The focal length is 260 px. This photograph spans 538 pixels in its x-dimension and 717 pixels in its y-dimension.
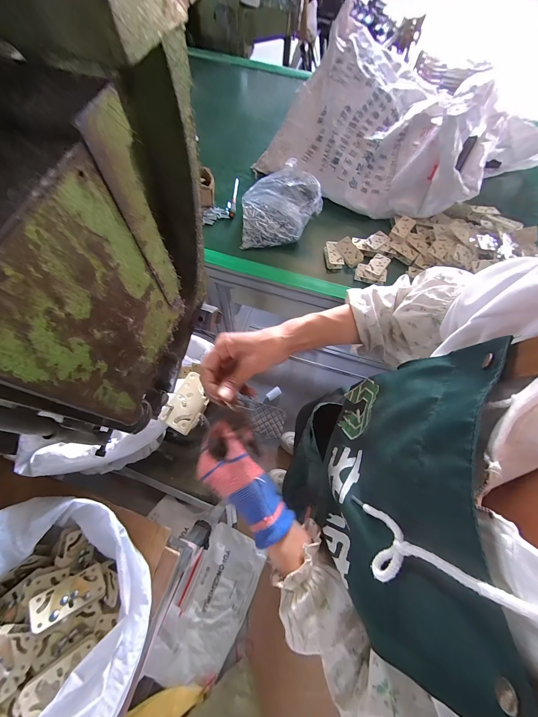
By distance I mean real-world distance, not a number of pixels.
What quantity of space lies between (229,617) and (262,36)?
2.906 m

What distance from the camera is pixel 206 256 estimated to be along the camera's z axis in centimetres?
70.2

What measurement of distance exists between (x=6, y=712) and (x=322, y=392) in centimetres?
127.4

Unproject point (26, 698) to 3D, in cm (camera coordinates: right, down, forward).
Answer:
(-29.0, 40.7, 31.6)

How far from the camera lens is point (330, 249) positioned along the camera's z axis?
2.429 ft

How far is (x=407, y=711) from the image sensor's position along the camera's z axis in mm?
203

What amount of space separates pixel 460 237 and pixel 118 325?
90.5 centimetres

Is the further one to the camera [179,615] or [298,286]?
[179,615]

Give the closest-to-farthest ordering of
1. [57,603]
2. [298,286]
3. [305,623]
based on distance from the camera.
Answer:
1. [305,623]
2. [57,603]
3. [298,286]

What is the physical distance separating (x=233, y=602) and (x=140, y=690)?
0.383 m

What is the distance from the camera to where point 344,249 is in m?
0.747

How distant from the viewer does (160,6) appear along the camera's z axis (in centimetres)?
10.4

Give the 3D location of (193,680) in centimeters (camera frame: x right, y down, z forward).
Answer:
(-28.6, 122.5, 100.5)

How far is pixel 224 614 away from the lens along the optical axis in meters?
1.106

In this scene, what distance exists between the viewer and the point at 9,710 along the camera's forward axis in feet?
1.058

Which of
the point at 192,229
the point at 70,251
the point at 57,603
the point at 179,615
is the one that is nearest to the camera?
the point at 70,251

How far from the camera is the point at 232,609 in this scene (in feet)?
3.678

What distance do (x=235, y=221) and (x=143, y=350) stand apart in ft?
2.500

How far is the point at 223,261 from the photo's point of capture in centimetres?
71.3

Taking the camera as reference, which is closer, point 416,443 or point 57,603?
point 416,443

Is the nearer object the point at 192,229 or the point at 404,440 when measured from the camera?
the point at 192,229

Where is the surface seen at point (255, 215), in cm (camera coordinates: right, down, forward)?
(-4.0, -40.9, 75.8)

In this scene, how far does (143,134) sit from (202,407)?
0.938ft
